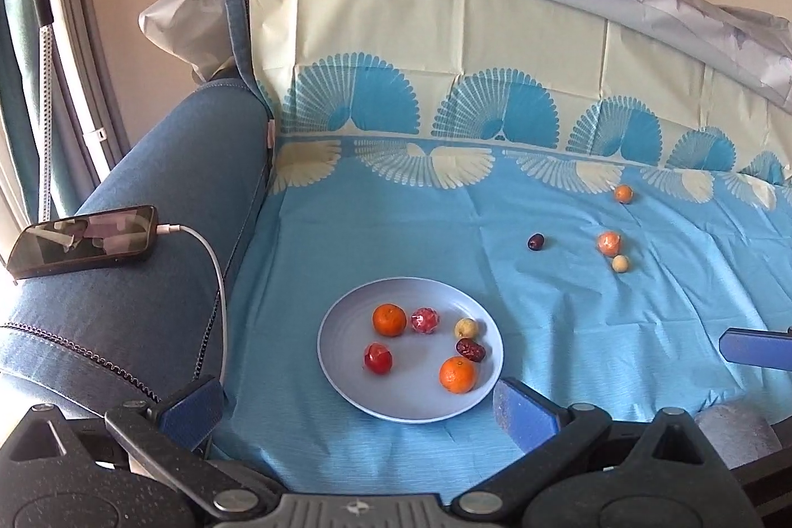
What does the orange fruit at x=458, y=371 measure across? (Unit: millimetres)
38 millimeters

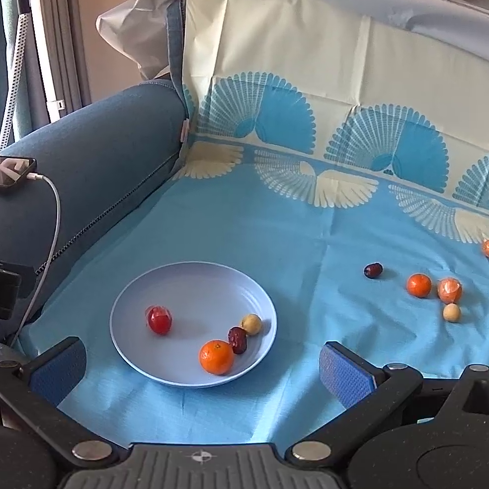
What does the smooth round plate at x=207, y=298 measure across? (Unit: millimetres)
199 millimeters

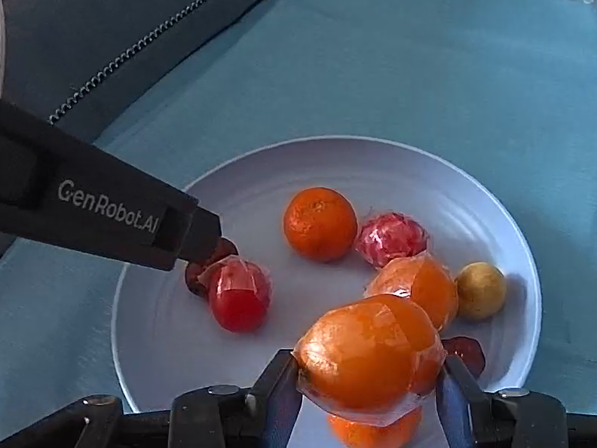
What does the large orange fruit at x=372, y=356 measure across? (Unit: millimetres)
33 millimeters

